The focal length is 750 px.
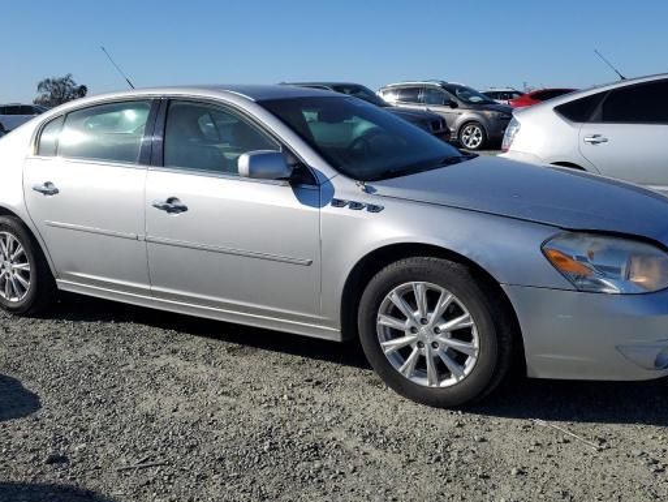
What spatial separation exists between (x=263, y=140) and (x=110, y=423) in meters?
1.67

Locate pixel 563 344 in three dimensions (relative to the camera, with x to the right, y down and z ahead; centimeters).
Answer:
(100, 41, 331)

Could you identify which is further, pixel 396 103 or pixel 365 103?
pixel 396 103

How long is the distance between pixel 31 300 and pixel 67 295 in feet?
1.91

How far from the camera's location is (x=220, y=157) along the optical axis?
4.19 metres

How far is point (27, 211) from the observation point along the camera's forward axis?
4.83 meters

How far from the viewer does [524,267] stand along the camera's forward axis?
3297 mm

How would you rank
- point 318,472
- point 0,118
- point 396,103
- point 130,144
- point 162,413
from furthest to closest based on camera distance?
point 0,118 > point 396,103 > point 130,144 > point 162,413 > point 318,472

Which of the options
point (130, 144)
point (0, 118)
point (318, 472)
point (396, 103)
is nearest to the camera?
point (318, 472)

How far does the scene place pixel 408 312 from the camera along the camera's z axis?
140 inches

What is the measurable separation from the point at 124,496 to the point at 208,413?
748 millimetres

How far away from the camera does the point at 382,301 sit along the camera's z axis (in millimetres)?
3623

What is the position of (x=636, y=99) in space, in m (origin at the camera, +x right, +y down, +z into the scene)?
(2.89, -1.45, 7.19)

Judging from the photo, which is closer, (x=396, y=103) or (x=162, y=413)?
(x=162, y=413)

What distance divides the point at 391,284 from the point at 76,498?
165cm

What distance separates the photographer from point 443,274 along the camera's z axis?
3439mm

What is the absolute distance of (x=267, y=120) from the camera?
409 cm

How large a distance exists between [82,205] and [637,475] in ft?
11.0

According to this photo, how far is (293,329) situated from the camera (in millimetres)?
3967

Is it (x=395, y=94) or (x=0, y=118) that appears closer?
(x=395, y=94)

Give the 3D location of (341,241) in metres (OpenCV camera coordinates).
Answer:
(0.04, -0.05, 3.69)

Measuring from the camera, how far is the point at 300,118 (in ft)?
14.0

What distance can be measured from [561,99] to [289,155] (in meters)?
4.53
